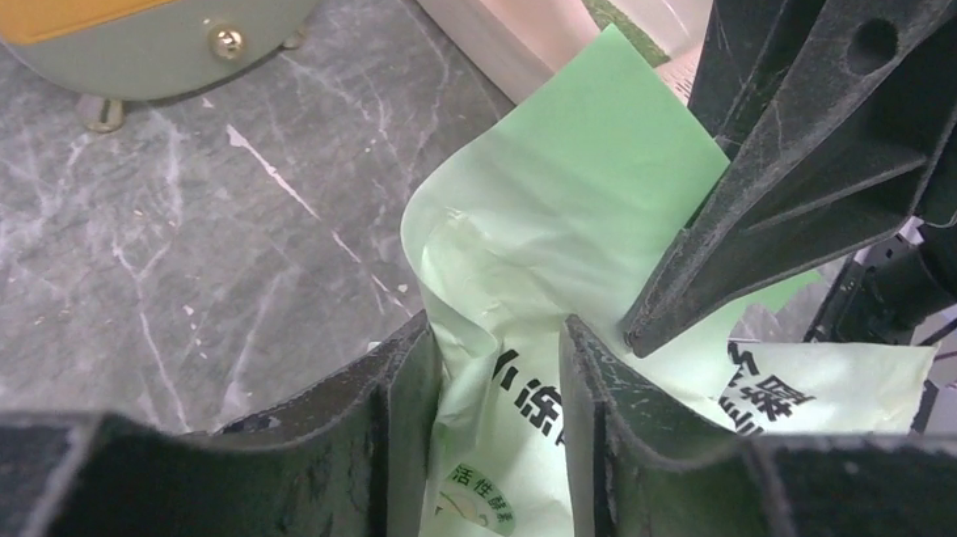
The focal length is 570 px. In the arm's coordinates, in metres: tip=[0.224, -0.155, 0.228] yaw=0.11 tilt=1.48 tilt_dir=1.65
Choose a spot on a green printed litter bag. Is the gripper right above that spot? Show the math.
Green printed litter bag: pixel (544, 219)
Spot straight below the gripper: (502, 322)
Gap right in the picture ≈ -0.002 m
Gap up in the picture ≈ 0.007 m
Picture right, in the arm's axes = (cos(yaw), sin(yaw)) = (cos(0.11), sin(0.11)) = (0.994, 0.110)
Picture up, in the arm's axes = (-sin(yaw), cos(yaw)) = (-0.110, 0.994)
Move = gap right × picture right + gap up × picture up = -0.002 × (0.994, 0.110) + 0.007 × (-0.110, 0.994) = (-0.003, 0.007) m
Target = tip + move = (0.224, -0.155) + (-0.003, 0.007) = (0.221, -0.148) m
Length of the move = √((-0.003)² + 0.007²) = 0.008 m
Lined up (within 0.02 m)? 0.008 < 0.02, so yes
